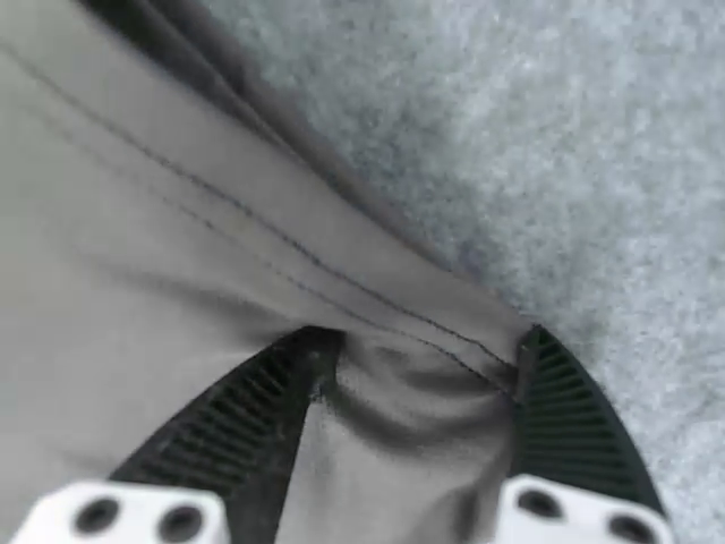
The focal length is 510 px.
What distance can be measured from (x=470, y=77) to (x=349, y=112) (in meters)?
0.022

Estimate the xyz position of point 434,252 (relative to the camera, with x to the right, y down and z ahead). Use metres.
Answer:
(0.016, -0.003, 0.107)

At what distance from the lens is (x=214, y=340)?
125 millimetres

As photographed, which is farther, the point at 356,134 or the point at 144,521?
the point at 356,134

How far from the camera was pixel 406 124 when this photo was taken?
94 mm

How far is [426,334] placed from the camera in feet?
0.373

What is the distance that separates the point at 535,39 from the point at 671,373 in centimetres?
7.7

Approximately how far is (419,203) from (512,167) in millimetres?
18

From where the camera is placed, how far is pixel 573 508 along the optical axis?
0.237 ft

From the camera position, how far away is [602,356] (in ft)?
0.367

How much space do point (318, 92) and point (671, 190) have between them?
2.62 inches

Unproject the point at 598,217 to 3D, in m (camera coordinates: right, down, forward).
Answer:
(0.046, -0.009, 0.098)

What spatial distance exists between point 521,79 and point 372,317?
0.056m

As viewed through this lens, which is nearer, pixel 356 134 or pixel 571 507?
pixel 571 507

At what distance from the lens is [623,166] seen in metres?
0.093

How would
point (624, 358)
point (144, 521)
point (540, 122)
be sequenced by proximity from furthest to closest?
point (624, 358), point (540, 122), point (144, 521)

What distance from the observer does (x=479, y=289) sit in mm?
106

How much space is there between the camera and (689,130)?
0.089 meters

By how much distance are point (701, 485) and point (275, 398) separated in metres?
0.107

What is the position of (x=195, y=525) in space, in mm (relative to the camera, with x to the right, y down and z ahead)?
(-23, 37, 74)

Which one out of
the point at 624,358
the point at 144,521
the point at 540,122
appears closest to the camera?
the point at 144,521

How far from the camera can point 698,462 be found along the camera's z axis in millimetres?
122
